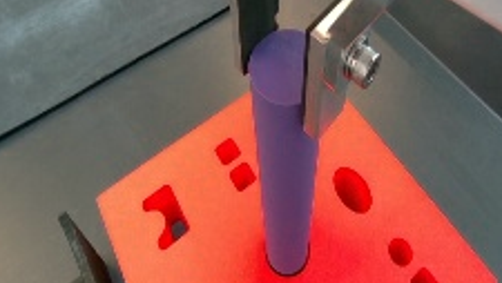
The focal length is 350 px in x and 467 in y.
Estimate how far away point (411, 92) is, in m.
0.404
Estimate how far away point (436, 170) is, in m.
0.356
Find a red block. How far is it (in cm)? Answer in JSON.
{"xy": [387, 277], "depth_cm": 25.8}
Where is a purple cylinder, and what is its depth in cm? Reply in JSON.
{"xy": [286, 154], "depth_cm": 16.0}
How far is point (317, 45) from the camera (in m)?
0.113
